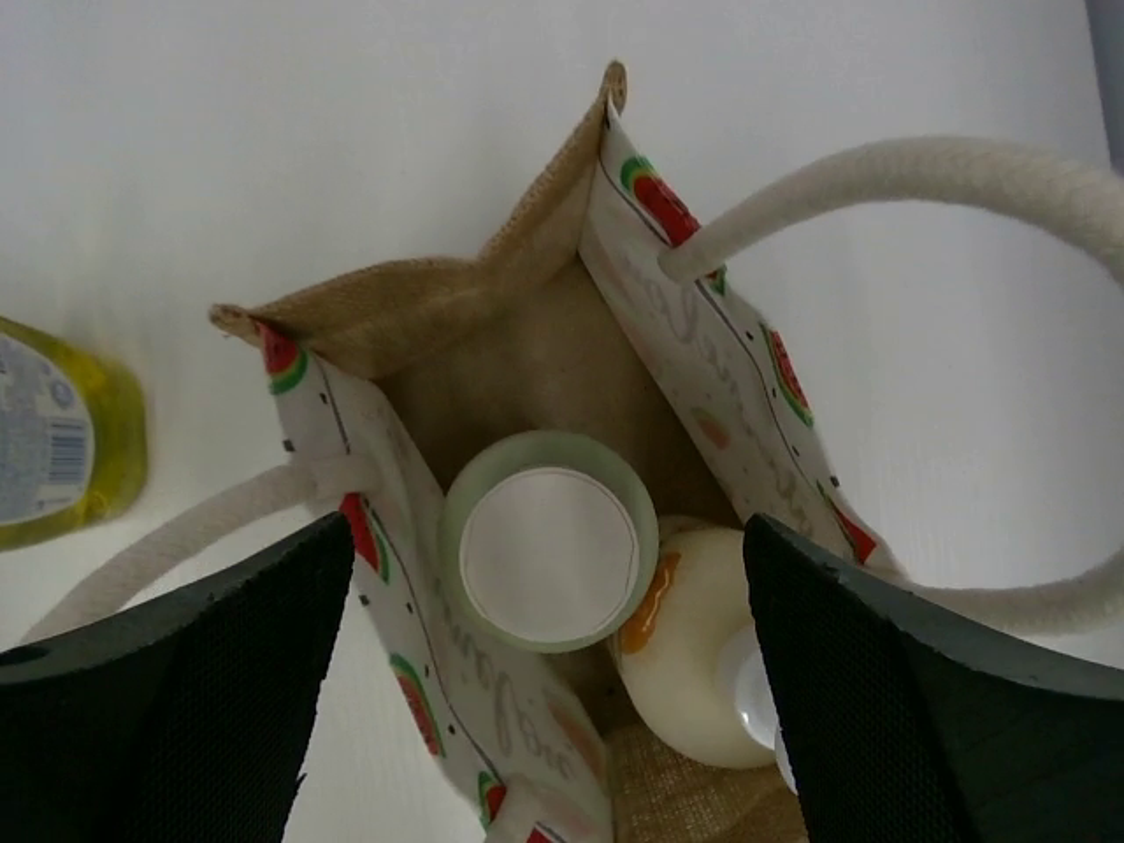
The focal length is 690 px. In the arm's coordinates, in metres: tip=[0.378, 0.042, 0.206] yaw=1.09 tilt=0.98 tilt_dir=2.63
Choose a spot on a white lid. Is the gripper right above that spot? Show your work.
White lid: at (548, 543)
Where the gripper would land: (541, 517)
Error right in the image ≈ 0.002 m
Error up in the image ≈ -0.007 m
Image right, in the arm's axes = (cos(yaw), sin(yaw)) = (cos(1.09), sin(1.09)) = (0.462, 0.887)
Image up, in the arm's axes = (-sin(yaw), cos(yaw)) = (-0.887, 0.462)
Move = error right * image right + error up * image up = 0.002 * (0.462, 0.887) + (-0.007) * (-0.887, 0.462) = (0.007, -0.001) m
New position = tip + move = (0.378, 0.042) + (0.007, -0.001) = (0.385, 0.041) m
Distance to move = sqrt(0.007^2 + (-0.001)^2) = 0.007 m
Lined up (within 0.02 m)? 0.007 < 0.02, so yes
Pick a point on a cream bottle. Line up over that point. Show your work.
Cream bottle: at (685, 650)
Where the gripper would land: (541, 517)
Error right in the image ≈ 0.045 m
Error up in the image ≈ -0.042 m
Image right, in the arm's axes = (cos(yaw), sin(yaw)) = (cos(1.09), sin(1.09)) = (0.462, 0.887)
Image up, in the arm's axes = (-sin(yaw), cos(yaw)) = (-0.887, 0.462)
Move = error right * image right + error up * image up = 0.045 * (0.462, 0.887) + (-0.042) * (-0.887, 0.462) = (0.058, 0.021) m
New position = tip + move = (0.378, 0.042) + (0.058, 0.021) = (0.436, 0.063) m
Distance to move = sqrt(0.058^2 + 0.021^2) = 0.062 m
Lined up already (within 0.02 m)? 0.062 >= 0.02, so no
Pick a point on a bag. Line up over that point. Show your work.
Bag: at (594, 320)
Where the gripper would land: (541, 517)
Error right in the image ≈ 0.030 m
Error up in the image ≈ 0.094 m
Image right, in the arm's axes = (cos(yaw), sin(yaw)) = (cos(1.09), sin(1.09)) = (0.462, 0.887)
Image up, in the arm's axes = (-sin(yaw), cos(yaw)) = (-0.887, 0.462)
Move = error right * image right + error up * image up = 0.030 * (0.462, 0.887) + 0.094 * (-0.887, 0.462) = (-0.070, 0.070) m
New position = tip + move = (0.378, 0.042) + (-0.070, 0.070) = (0.308, 0.112) m
Distance to move = sqrt((-0.070)^2 + 0.070^2) = 0.099 m
Lined up already (within 0.02 m)? 0.099 >= 0.02, so no
